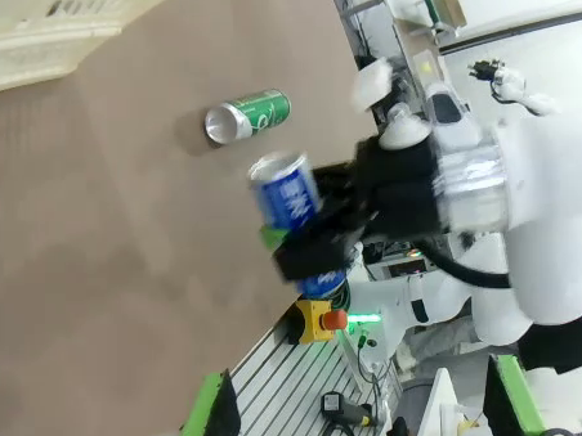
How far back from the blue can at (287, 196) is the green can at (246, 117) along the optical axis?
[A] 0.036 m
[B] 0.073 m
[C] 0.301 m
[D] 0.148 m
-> D
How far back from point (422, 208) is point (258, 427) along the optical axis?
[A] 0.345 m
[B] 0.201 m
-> A
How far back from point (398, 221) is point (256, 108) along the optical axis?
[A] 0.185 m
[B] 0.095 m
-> A
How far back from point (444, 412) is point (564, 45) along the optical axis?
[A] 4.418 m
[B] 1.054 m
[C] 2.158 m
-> C
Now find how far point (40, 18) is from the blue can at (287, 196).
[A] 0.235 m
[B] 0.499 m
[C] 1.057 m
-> A
